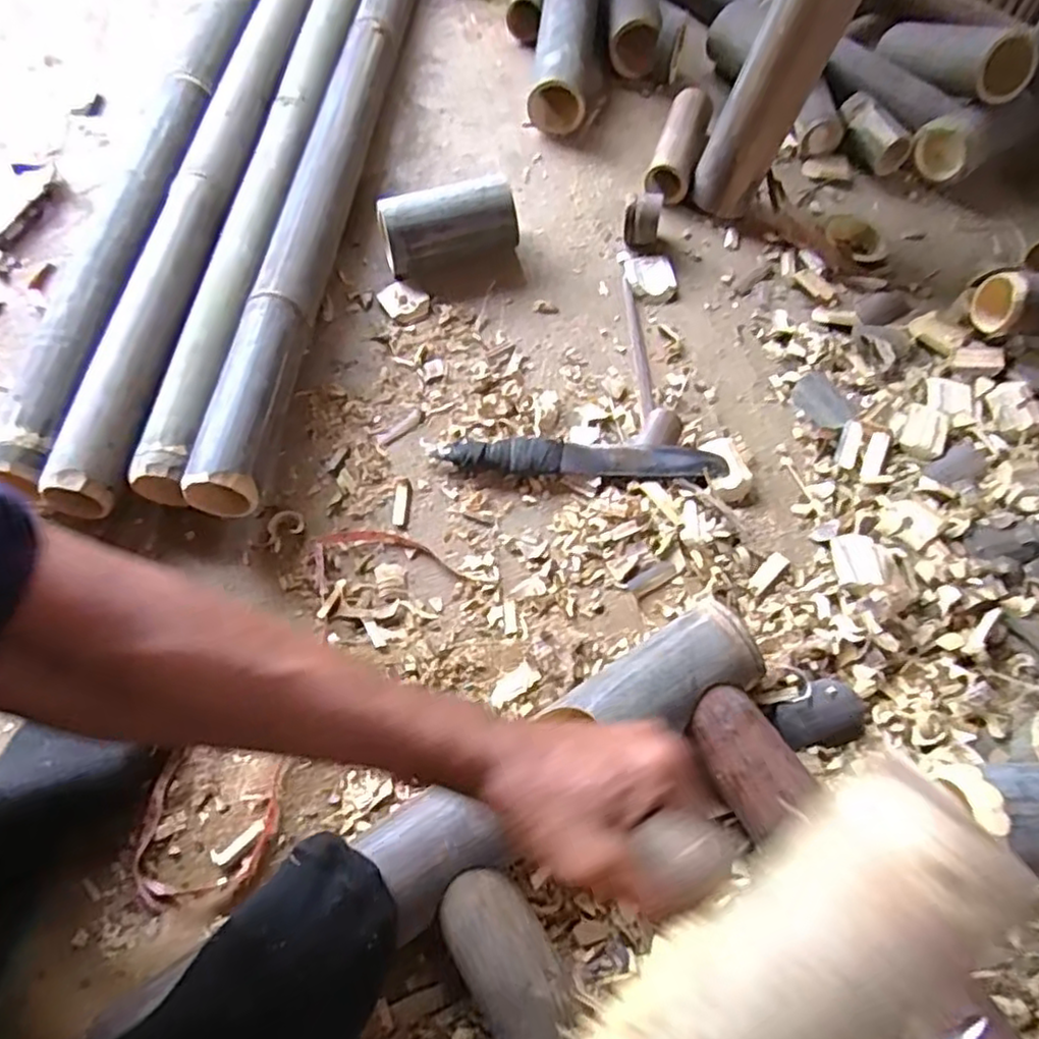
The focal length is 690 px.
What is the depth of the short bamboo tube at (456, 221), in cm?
76.2
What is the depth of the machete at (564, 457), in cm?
65.8
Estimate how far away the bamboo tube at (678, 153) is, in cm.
84.4
